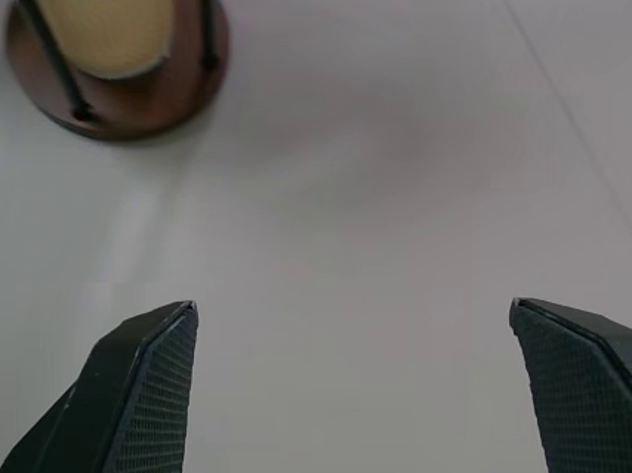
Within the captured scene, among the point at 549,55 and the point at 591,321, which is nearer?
the point at 591,321

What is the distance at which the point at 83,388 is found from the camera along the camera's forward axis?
6.8cm

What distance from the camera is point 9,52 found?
275 millimetres

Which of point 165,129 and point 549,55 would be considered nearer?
point 165,129

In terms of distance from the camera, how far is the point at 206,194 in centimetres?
28.5

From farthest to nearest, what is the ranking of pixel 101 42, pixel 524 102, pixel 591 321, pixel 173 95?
pixel 524 102
pixel 173 95
pixel 101 42
pixel 591 321

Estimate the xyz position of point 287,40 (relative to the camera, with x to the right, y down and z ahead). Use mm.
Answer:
(-15, -103, 310)

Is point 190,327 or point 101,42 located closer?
point 190,327

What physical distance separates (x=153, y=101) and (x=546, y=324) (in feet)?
0.771

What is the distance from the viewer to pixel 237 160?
29.1 centimetres

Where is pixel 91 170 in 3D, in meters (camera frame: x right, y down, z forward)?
(-0.108, -0.032, 0.276)

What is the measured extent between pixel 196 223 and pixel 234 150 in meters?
0.042

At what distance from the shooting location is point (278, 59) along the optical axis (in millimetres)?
306

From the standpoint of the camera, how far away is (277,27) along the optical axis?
310mm

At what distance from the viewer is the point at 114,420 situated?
6.4 cm

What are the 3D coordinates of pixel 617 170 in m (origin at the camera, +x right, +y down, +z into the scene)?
(0.170, -0.037, 0.335)

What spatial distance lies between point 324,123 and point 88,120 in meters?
0.116

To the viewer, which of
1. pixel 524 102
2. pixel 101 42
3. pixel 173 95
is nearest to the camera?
pixel 101 42

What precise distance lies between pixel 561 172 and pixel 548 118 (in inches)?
1.24

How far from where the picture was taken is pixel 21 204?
266 millimetres

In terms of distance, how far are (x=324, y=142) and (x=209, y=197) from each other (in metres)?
0.065

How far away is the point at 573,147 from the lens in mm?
333

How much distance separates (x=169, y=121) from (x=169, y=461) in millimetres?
225
